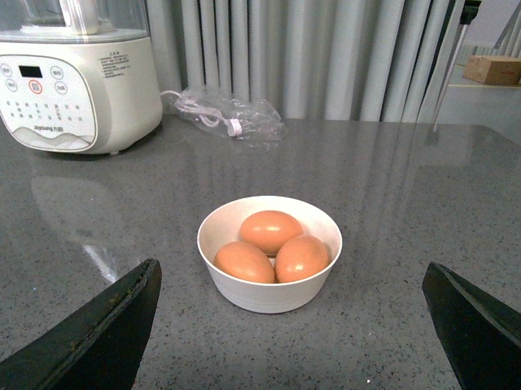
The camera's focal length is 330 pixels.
Question: Please report the left/right offset of the white Joyoung appliance at 80,88 from the gripper. Give it in meters. Roughly is fine.
Answer: 0.25 to the left

Question: What 3D move, in the hand's own frame, puts the fingertips on the bowl at 270,298 in meters? Roughly is fine.
Answer: 0.00 to the left, 0.11 down, 0.09 forward

Question: Should the TCP slide left or right to align with the egg at 303,256?
Answer: right

